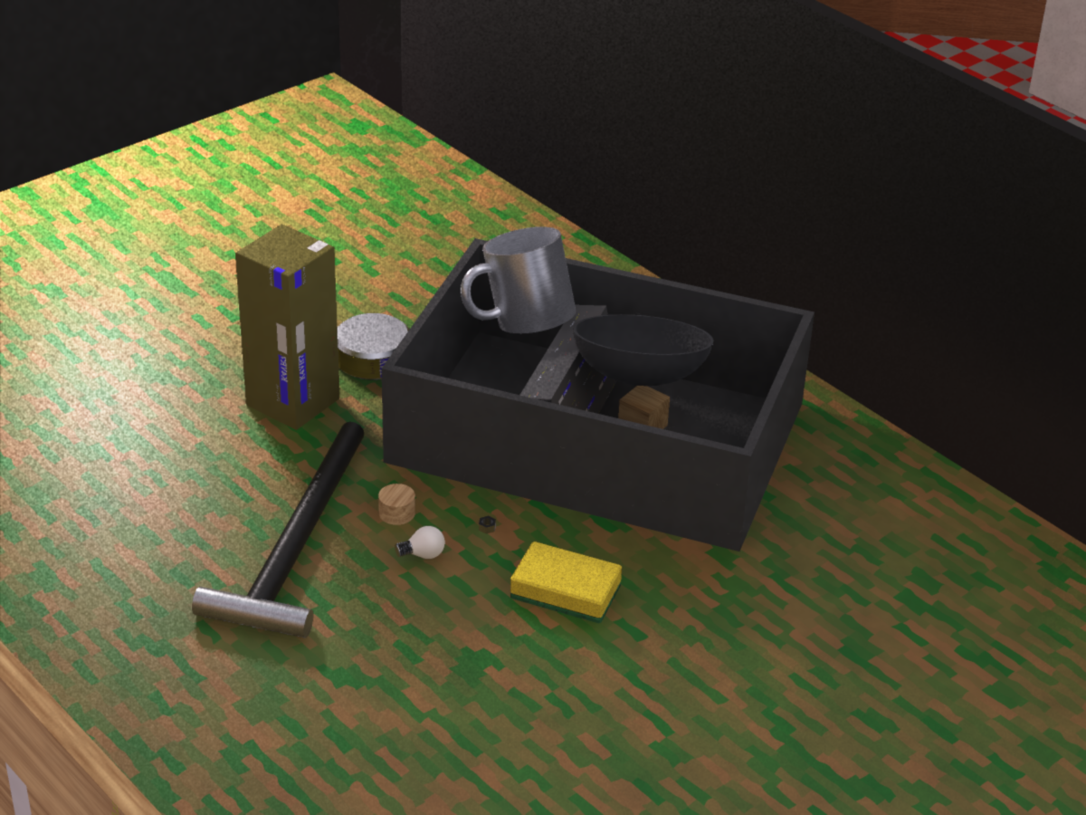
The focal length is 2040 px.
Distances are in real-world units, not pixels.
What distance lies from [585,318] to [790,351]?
0.738 ft

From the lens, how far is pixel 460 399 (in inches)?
79.41

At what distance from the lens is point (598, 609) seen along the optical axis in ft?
6.258

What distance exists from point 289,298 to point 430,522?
26.4cm

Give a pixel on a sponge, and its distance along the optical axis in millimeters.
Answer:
[566,582], 1923 millimeters

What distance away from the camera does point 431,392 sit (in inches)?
79.70

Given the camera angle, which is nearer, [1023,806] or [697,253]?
[1023,806]

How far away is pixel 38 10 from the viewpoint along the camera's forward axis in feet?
7.908

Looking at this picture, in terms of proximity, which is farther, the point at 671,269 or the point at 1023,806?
the point at 671,269

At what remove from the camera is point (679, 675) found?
186.6cm

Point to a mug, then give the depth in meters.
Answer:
(524, 281), 2.107 meters

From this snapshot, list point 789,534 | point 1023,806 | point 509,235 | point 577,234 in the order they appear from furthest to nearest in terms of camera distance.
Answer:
point 577,234 → point 509,235 → point 789,534 → point 1023,806

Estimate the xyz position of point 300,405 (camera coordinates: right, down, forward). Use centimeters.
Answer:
(-25.3, -0.2, 212.6)

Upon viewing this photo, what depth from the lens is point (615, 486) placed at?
2013mm

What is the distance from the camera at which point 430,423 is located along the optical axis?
2048mm

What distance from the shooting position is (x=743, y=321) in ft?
7.077

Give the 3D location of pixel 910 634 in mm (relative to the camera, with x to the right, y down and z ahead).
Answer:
(347, 214, 1920)

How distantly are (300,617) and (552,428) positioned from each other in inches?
12.36

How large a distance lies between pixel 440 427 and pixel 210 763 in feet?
1.458
